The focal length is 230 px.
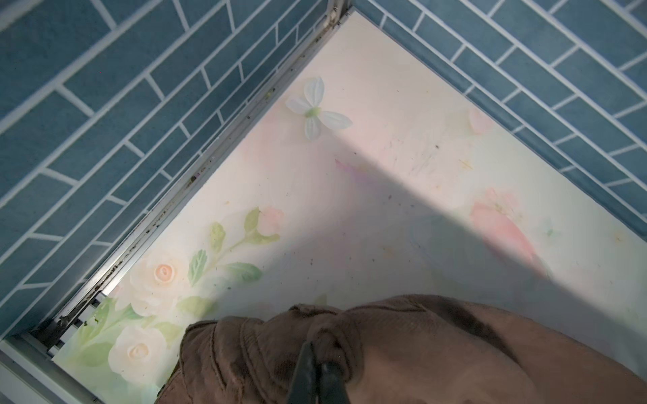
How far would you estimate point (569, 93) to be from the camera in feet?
1.198

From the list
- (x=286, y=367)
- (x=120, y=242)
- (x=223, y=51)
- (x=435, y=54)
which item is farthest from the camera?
(x=435, y=54)

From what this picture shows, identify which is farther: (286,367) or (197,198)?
(197,198)

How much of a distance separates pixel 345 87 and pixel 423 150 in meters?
0.180

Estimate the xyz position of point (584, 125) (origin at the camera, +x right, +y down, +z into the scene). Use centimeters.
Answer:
(45.6, -14.9, 38.5)

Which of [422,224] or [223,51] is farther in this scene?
[422,224]

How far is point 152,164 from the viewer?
32.3 centimetres

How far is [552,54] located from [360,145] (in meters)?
0.304

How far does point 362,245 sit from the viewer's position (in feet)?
1.203

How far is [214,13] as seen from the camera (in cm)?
26.6

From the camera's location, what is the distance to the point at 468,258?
15.48 inches

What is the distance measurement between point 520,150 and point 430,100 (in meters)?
0.206

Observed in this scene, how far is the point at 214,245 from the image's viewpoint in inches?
13.08

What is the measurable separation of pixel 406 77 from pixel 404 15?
9.4cm

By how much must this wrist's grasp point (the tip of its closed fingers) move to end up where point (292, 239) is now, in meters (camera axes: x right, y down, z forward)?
(-0.035, -0.021, 0.256)

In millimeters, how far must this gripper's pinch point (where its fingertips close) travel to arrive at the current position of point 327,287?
258

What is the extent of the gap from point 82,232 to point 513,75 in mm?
688

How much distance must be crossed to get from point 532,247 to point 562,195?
132 mm

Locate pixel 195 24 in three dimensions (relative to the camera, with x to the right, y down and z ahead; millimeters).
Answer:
(-133, -202, 253)

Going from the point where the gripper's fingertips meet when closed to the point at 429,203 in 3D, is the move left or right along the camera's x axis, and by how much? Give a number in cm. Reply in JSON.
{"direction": "right", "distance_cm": 20.1}

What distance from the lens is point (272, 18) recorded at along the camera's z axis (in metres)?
0.353

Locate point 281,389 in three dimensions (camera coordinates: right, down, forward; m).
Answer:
(-0.024, 0.113, 0.160)

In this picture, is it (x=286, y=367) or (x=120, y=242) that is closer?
(x=286, y=367)

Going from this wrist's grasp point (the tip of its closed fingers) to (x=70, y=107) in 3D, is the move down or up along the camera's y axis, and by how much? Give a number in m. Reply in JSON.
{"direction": "up", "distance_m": 0.143}

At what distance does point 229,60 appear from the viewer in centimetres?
33.1

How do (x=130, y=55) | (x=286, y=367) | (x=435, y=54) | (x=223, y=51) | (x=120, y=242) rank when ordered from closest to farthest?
(x=286, y=367) → (x=130, y=55) → (x=223, y=51) → (x=120, y=242) → (x=435, y=54)

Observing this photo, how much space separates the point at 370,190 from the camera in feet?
1.264
